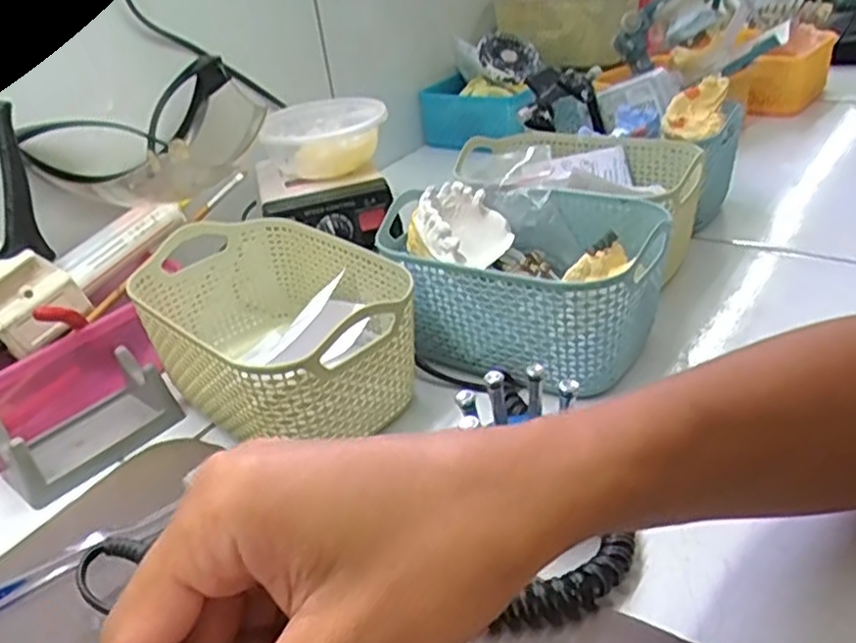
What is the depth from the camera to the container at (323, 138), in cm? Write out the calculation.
Edges: (258, 137), (386, 120)
Actual size parallel to the image plane ≈ 10.3 cm
Size in pixels = √((386 − 258)² + (137 − 120)²) = 129 px
Focal length ≈ 730 px
Depth = focal length × actual size ÷ size in pixels = 730 × 10.3 ÷ 129 = 58.3 cm
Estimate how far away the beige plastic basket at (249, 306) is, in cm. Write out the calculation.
Edges: (126, 294), (413, 294)
Actual size parallel to the image plane ≈ 17.2 cm
Size in pixels = 413 − 126 = 287 px
Depth = focal length × actual size ÷ size in pixels = 730 × 17.2 ÷ 287 = 43.7 cm
